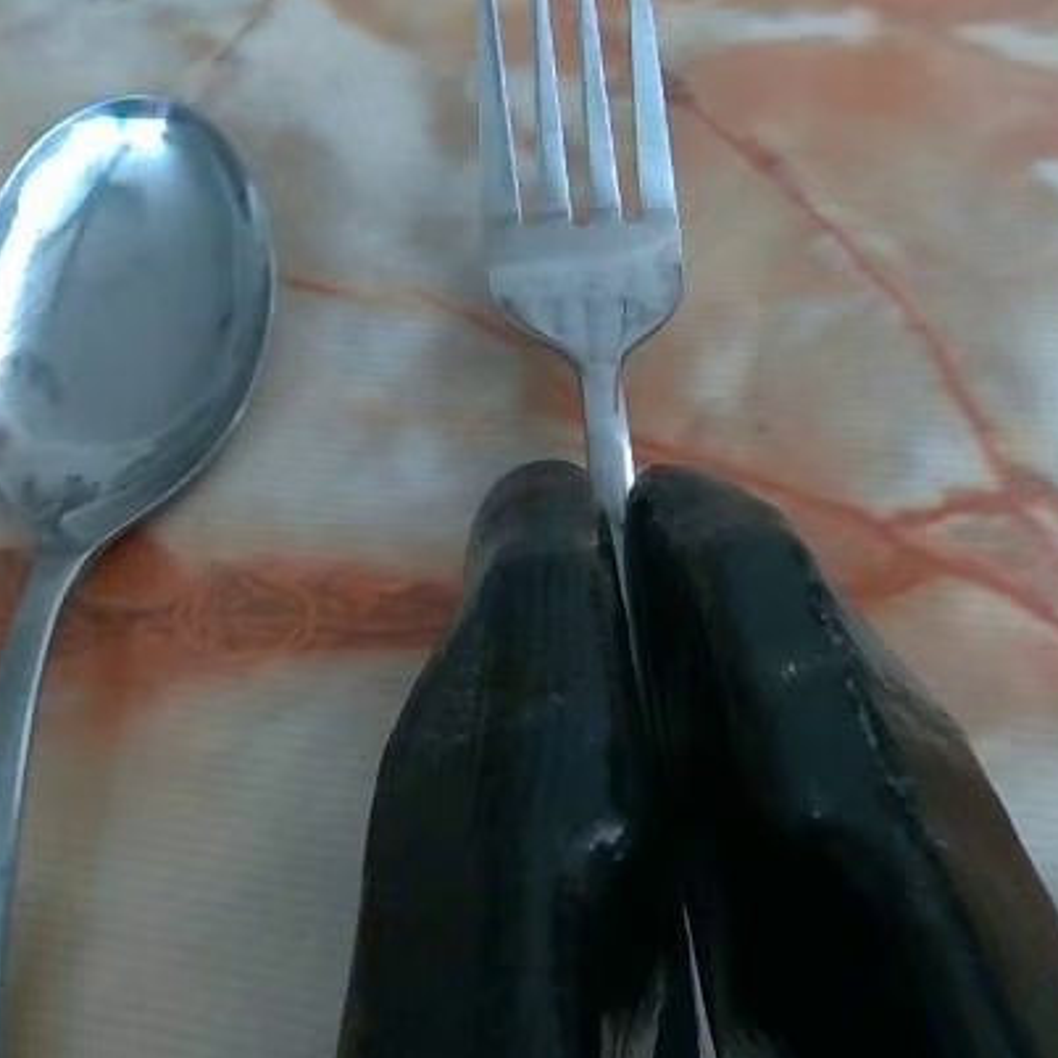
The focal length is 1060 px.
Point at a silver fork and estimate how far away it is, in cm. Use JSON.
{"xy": [590, 288], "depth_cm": 13.4}
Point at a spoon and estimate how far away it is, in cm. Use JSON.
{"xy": [117, 314], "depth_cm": 13.3}
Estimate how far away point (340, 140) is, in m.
0.162
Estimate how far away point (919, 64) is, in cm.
15.7
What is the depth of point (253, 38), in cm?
17.8
